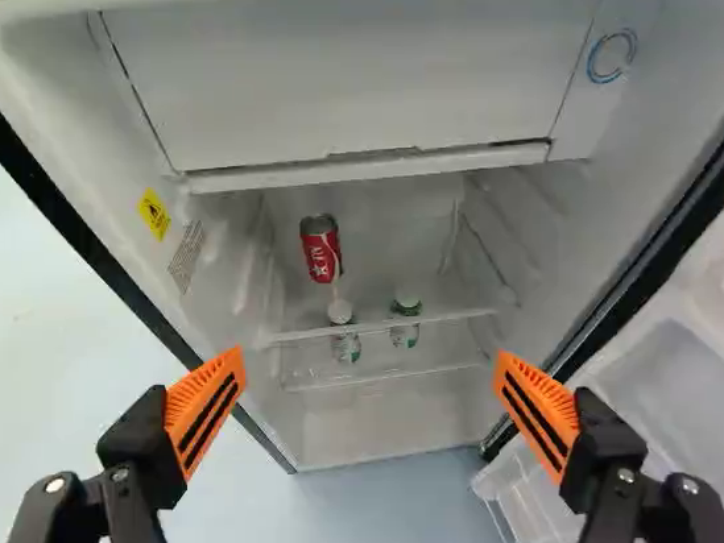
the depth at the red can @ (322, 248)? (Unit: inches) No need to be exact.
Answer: 19 inches
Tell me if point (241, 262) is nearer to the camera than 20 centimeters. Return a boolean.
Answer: false
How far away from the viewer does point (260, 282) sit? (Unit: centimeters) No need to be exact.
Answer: 50 centimeters
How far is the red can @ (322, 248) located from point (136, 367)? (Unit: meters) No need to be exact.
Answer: 0.77 meters
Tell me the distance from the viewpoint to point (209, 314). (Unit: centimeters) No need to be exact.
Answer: 32 centimeters
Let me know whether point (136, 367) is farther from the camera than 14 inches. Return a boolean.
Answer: true
